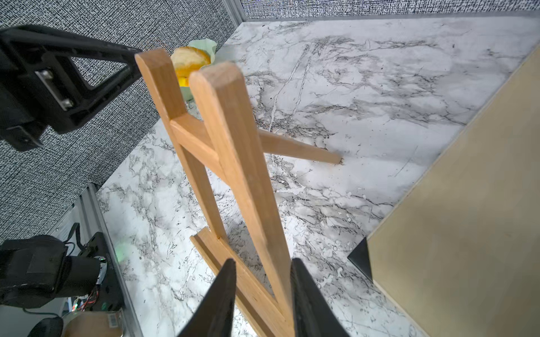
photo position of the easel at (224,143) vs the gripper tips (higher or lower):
Higher.
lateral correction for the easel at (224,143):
Left.
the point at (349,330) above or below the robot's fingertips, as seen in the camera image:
Below.
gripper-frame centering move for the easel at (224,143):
Left: 1.7 cm, then up: 6.0 cm.
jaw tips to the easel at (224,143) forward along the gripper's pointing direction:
1.2 cm.
